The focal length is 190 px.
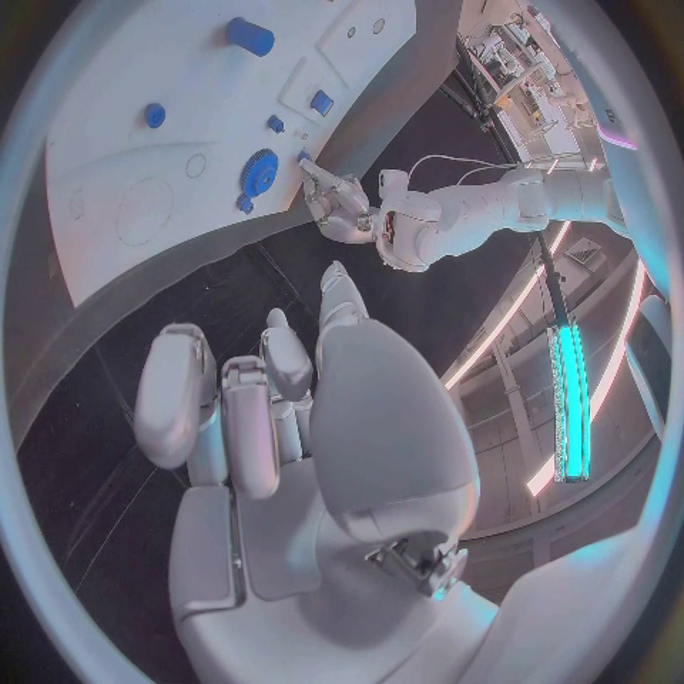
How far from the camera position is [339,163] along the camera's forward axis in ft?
1.31

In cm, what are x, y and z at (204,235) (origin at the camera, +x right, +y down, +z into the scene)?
(-18.4, -12.0, 21.7)

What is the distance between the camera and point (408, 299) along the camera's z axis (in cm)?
104.7

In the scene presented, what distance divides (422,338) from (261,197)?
3.568ft

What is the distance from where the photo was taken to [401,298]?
104.8cm

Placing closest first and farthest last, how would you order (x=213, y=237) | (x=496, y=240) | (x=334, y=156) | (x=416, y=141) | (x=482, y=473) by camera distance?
1. (x=213, y=237)
2. (x=334, y=156)
3. (x=416, y=141)
4. (x=496, y=240)
5. (x=482, y=473)

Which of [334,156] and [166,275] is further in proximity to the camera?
[334,156]

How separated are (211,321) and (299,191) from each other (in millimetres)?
582

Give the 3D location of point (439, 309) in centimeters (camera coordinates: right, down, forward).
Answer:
(62.5, -15.4, 104.9)

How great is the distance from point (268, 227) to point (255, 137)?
0.21m

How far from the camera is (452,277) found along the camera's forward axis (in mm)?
978

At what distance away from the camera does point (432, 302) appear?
104.0 cm

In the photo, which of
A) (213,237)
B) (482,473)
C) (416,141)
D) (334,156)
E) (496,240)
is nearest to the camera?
(213,237)

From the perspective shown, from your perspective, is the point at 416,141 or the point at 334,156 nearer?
the point at 334,156

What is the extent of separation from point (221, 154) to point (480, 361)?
320.8 centimetres

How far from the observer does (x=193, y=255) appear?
0.22 metres

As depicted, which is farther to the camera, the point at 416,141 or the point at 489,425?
the point at 489,425

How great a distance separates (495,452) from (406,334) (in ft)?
7.62

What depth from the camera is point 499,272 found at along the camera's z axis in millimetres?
938

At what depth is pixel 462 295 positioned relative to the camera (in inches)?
39.67

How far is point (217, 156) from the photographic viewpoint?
0.14 meters

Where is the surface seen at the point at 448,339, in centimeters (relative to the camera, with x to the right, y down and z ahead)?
(72.0, -1.1, 110.5)

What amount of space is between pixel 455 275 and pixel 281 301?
987mm
